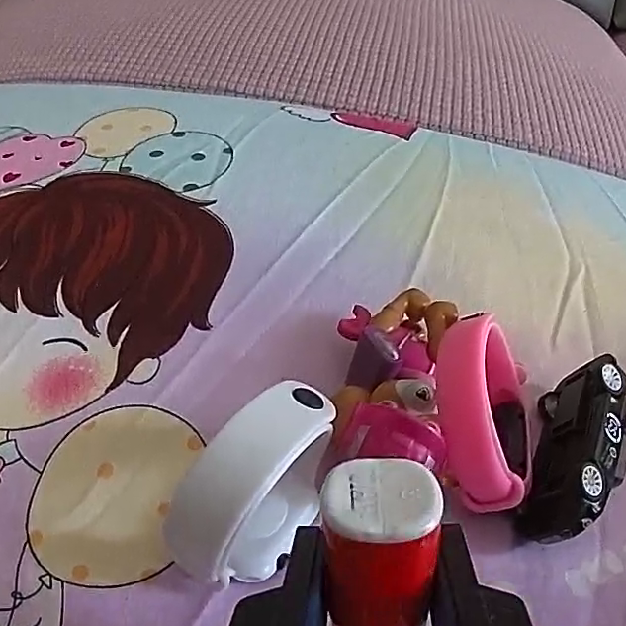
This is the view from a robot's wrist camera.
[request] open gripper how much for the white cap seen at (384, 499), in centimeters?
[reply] 2.0
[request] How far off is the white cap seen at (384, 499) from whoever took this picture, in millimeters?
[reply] 99
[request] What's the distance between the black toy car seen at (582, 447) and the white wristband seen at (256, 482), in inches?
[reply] 4.1
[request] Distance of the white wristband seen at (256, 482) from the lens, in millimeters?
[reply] 148
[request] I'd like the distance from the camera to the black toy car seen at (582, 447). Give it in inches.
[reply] 7.4
